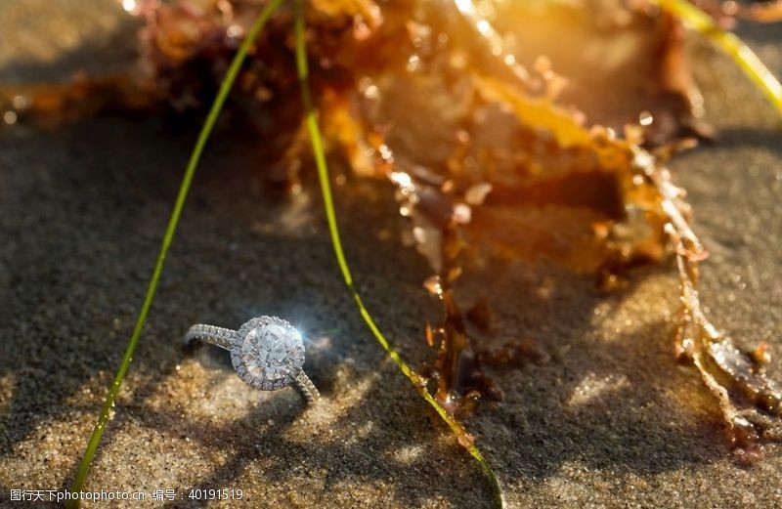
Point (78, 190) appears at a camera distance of 20 cm.
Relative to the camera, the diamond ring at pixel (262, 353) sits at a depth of 16 cm.
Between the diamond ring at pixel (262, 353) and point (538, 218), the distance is 6 cm.
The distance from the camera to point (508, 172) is 20 cm.
